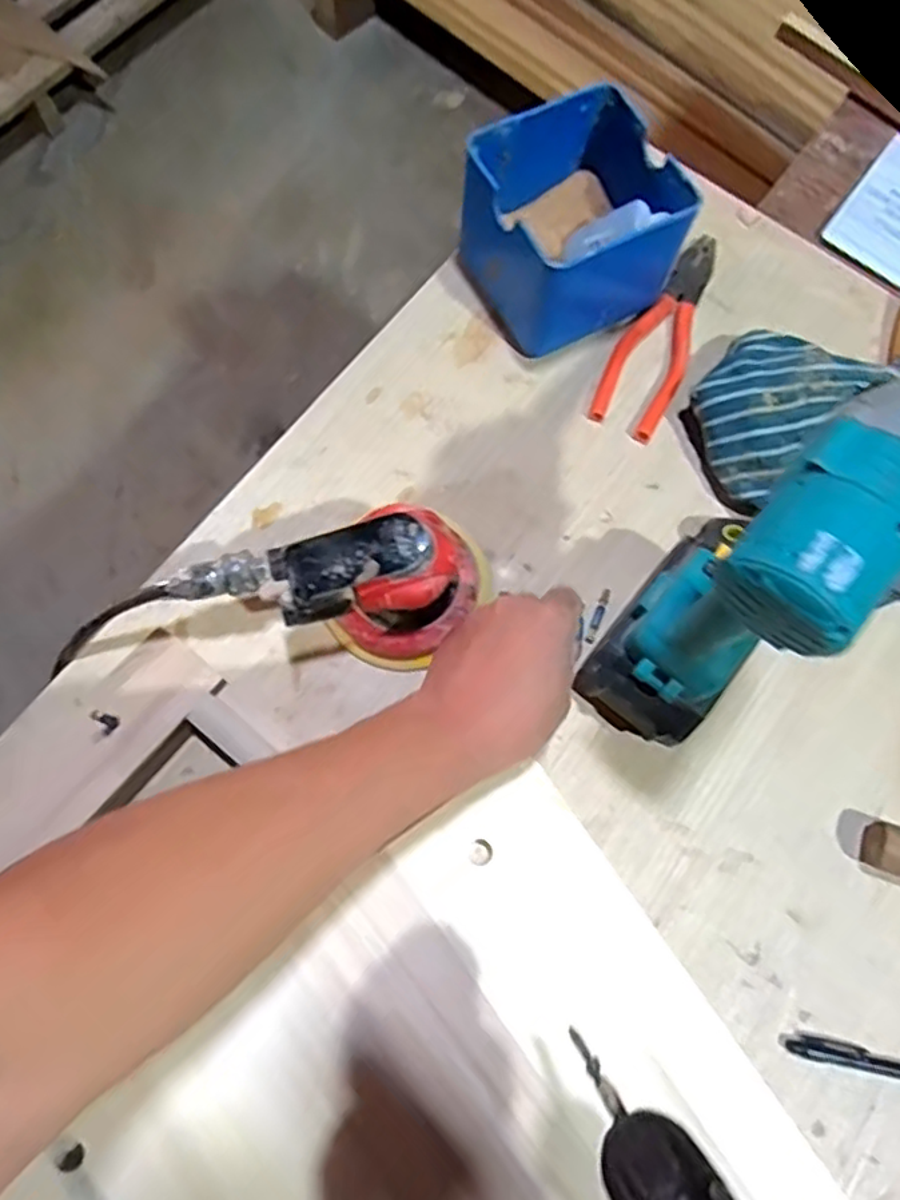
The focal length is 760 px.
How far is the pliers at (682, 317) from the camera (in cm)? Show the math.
Edges: (691, 244), (602, 420)
True size across the line of sight ≈ 15.5 cm
Size in pixels = sqrt((691 - 602)^2 + (420 - 244)^2) = 197 px
Distance from the camera = focal length * true size / size in pixels = 760 * 15.5 / 197 = 59.8 cm
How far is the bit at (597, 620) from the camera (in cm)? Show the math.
Edges: (607, 588), (586, 644)
True size across the line of sight ≈ 4.1 cm
Size in pixels = sqrt((607 - 586)^2 + (644 - 588)^2) = 60 px
Distance from the camera = focal length * true size / size in pixels = 760 * 4.1 / 60 = 51.9 cm
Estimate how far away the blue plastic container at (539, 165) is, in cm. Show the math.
Edges: (460, 266), (682, 169)
True size across the line of sight ≈ 18.0 cm
Size in pixels = sqrt((682 - 460)^2 + (266 - 169)^2) = 242 px
Distance from the camera = focal length * true size / size in pixels = 760 * 18.0 / 242 = 56.5 cm
